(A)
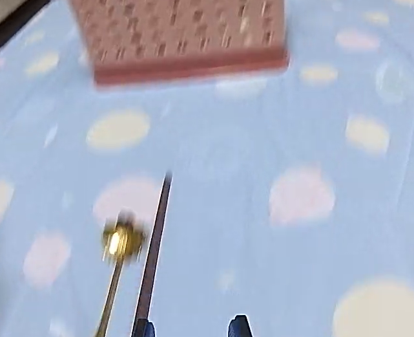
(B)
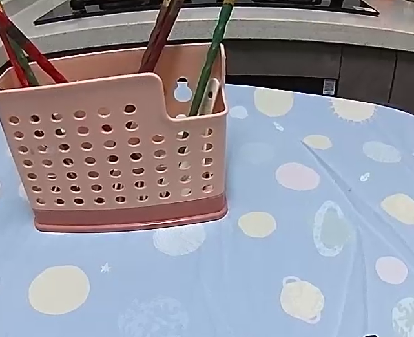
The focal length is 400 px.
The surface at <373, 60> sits 749 millimeters from the camera.
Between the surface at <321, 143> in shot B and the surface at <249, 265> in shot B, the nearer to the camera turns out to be the surface at <249, 265> in shot B.
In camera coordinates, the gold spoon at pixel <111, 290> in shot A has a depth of 215 millimeters.
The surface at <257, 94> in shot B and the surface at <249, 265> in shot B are 277 millimeters apart.
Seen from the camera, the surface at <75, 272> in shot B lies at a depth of 314 millimeters.
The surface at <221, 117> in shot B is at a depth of 309 millimeters.
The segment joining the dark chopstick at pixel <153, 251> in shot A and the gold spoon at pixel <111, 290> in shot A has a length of 35 millimeters.
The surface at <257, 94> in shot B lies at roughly 526 millimeters from the camera.
